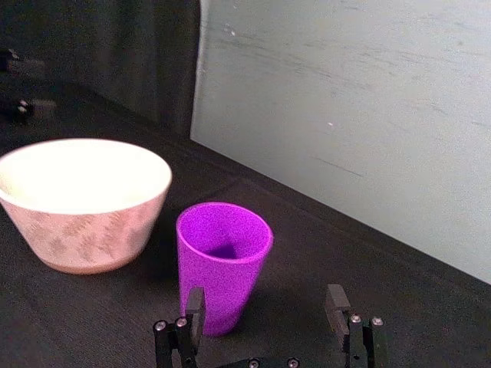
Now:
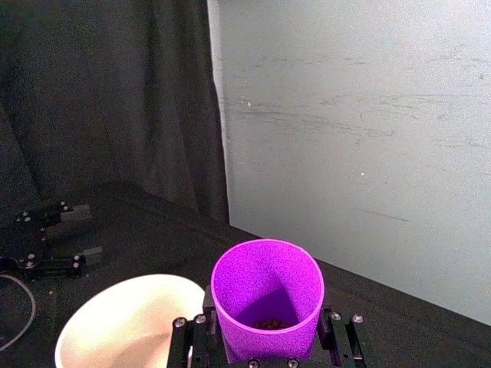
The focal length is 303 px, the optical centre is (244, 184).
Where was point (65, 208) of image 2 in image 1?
[14, 56]
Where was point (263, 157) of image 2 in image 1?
[236, 93]
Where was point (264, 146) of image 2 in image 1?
[239, 81]
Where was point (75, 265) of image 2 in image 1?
[21, 109]
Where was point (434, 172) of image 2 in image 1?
[396, 131]
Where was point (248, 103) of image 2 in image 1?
[232, 32]
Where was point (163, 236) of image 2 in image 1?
[120, 136]
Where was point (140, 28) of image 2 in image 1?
out of view
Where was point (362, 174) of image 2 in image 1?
[330, 124]
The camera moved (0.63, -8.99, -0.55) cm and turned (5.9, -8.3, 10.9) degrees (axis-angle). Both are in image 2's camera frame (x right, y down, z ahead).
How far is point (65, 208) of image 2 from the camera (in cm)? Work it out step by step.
Match in image 1: (14, 56)
Lens distortion: small
Without the rotation = (14, 56) rotated by (-5.9, 8.3, -10.9) degrees = (67, 137)
Shift in y = 137 - 208 = -71 px
Pixels from centre = 137 - 184 = -47 px
Depth = (focal length * move down - pixels from centre * move ahead) / shift = (303 * (-8.99) - (-47) * (-0.55)) / (-71) = (-2723.97 - 25.85) / (-71) = -2749.82 / (-71) = 38.7 cm
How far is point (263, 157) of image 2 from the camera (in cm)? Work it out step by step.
Match in image 1: (236, 93)
Lens distortion: small
Without the rotation = (236, 93) rotated by (-5.9, 8.3, -10.9) degrees = (266, 125)
Shift in y = 125 - 157 = -32 px
Pixels from centre = 125 - 184 = -59 px
Depth = (focal length * move down - pixels from centre * move ahead) / shift = (303 * (-8.99) - (-59) * (-0.55)) / (-32) = (-2723.97 - 32.45) / (-32) = -2756.42 / (-32) = 86.1 cm
